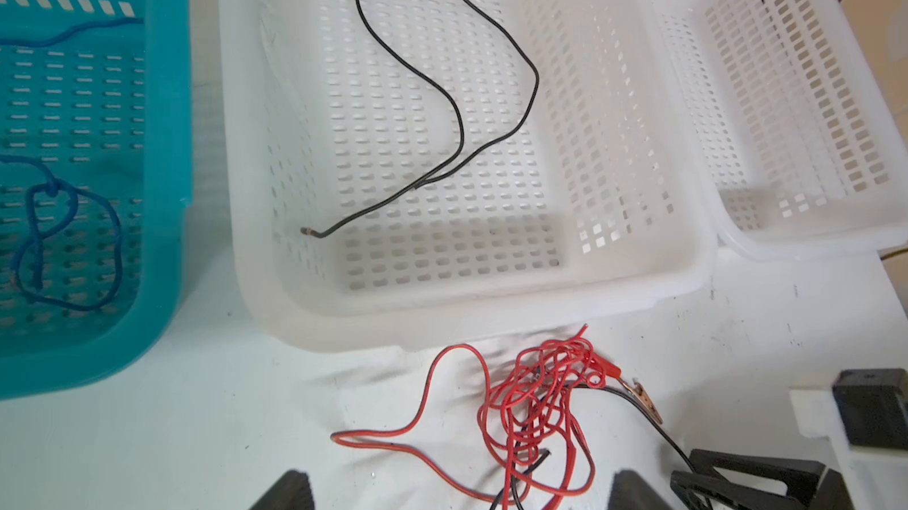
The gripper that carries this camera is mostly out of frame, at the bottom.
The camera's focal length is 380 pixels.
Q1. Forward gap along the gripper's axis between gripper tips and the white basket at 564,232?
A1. About 24 cm.

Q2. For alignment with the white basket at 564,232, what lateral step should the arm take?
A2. Around 9 cm to the right.

